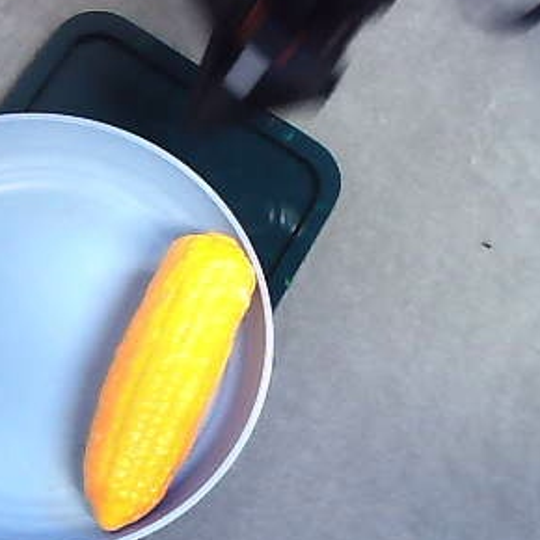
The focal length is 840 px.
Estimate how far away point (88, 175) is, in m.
0.414
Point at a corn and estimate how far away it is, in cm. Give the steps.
Location: (175, 349)
Edges: (103, 528), (220, 236)
Span in the image = sqrt((220 - 103)^2 + (528 - 236)^2) = 315 px
Actual span: about 14.2 cm
Depth = focal length * actual span / span in the image = 840 * 14.2 / 315 = 37.9 cm
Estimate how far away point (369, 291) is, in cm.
44.3
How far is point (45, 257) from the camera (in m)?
0.408
